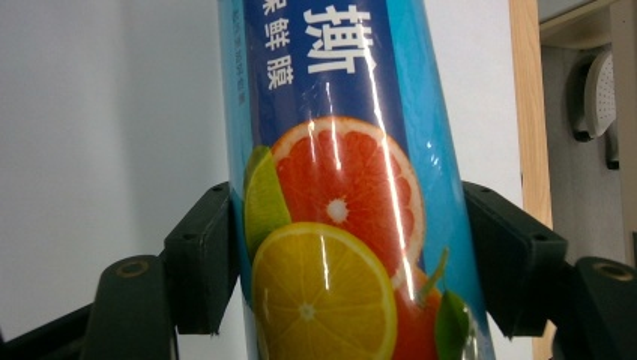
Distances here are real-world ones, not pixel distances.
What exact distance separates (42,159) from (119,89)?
57mm

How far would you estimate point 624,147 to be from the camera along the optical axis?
1070 mm

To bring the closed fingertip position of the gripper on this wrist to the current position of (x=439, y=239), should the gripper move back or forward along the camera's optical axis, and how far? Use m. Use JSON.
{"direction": "back", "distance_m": 0.052}

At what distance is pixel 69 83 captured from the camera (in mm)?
186

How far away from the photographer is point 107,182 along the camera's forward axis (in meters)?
0.192

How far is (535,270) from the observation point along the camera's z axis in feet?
0.203

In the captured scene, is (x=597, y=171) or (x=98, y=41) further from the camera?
(x=597, y=171)

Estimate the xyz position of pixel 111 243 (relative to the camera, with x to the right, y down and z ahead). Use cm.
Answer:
(-12.2, 3.8, 19.2)

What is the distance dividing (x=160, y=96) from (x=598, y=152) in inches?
77.69

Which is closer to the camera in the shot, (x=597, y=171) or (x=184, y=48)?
(x=184, y=48)

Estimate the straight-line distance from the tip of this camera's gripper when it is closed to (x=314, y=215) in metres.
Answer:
0.056

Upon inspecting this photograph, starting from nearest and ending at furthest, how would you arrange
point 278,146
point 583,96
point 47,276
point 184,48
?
point 278,146, point 47,276, point 184,48, point 583,96

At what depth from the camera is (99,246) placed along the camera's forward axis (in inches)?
7.45

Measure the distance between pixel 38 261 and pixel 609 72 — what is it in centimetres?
194.7

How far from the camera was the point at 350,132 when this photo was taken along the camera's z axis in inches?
2.30

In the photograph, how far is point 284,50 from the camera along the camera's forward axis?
0.060 metres

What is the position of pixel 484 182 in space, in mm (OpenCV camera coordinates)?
(176, 3, 344)

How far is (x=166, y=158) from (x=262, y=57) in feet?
0.554

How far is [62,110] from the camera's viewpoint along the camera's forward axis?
18.4 centimetres

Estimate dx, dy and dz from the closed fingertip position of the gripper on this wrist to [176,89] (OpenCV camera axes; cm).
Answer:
(-10.1, -6.5, 9.9)

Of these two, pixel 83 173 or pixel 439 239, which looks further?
pixel 83 173

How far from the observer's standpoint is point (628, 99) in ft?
3.416

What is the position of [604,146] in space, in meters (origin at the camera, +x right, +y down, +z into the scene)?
(1.394, -0.162, 1.575)

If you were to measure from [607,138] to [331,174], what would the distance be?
2085mm

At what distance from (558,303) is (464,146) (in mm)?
292

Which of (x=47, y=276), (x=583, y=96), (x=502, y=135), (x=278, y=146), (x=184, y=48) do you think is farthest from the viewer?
(x=583, y=96)

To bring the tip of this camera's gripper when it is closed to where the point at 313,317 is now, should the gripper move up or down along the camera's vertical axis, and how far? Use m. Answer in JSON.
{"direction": "down", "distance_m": 0.017}
